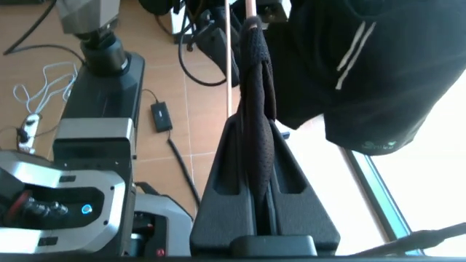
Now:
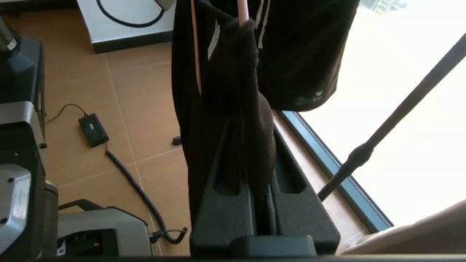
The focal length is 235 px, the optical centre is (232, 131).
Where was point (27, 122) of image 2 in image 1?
[127, 138]
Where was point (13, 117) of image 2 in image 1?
[117, 132]
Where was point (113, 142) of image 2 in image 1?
[176, 131]
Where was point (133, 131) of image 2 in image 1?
[194, 124]
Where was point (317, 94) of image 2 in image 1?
[389, 143]
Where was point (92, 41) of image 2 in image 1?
[173, 32]
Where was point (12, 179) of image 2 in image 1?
[113, 187]
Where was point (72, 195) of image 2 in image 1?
[135, 172]
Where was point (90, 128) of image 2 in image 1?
[159, 115]
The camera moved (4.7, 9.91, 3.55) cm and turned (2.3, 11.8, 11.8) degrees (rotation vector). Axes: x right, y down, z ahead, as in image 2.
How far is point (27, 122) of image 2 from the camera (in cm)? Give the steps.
Match in image 1: (127, 138)
Lens distortion: small
Without the rotation = (127, 138) rotated by (-2.3, -11.8, -11.8) degrees = (67, 178)
Disparity in y = 178 - 122 = 56 px
Pixels from centre = 178 - 131 = 47 px
Depth = (focal length * move down - pixels from centre * move ahead) / disparity = (235 * 9.91 - 47 * 3.55) / 56 = (2328.85 - 166.85) / 56 = 2162 / 56 = 38.6 cm
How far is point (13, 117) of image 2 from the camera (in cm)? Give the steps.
Match in image 1: (117, 132)
Lens distortion: small
Without the rotation = (117, 132) rotated by (-2.3, -11.8, -11.8) degrees = (53, 174)
Disparity in y = 174 - 117 = 57 px
Pixels from centre = 174 - 131 = 43 px
Depth = (focal length * move down - pixels from centre * move ahead) / disparity = (235 * 9.91 - 43 * 3.55) / 57 = (2328.85 - 152.65) / 57 = 2176.2 / 57 = 38.2 cm
